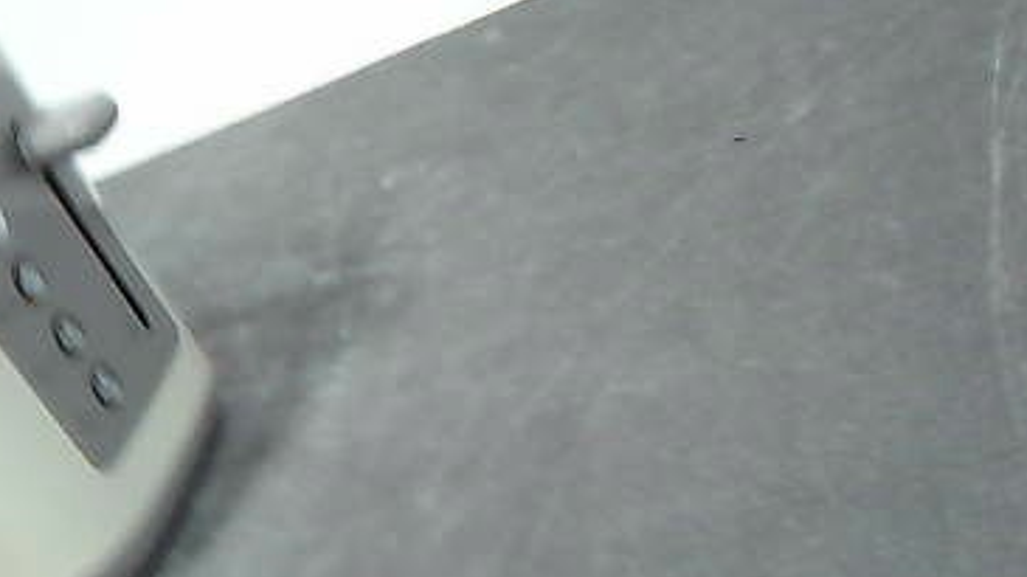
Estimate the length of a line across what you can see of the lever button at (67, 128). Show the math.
Real span: about 3.2 cm
Endpoints: (21, 151), (115, 105)
Span in the image = sqrt((115 - 21)^2 + (151 - 105)^2) = 105 px
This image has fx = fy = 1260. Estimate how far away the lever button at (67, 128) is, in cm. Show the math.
Depth = focal length * real span / span in the image = 1260 * 3.2 / 105 = 38.4 cm
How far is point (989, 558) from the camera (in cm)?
27.7
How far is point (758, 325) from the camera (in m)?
0.38
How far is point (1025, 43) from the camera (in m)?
0.44
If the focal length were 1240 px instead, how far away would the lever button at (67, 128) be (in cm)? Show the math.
Depth = focal length * real span / span in the image = 1240 * 3.2 / 105 = 37.8 cm
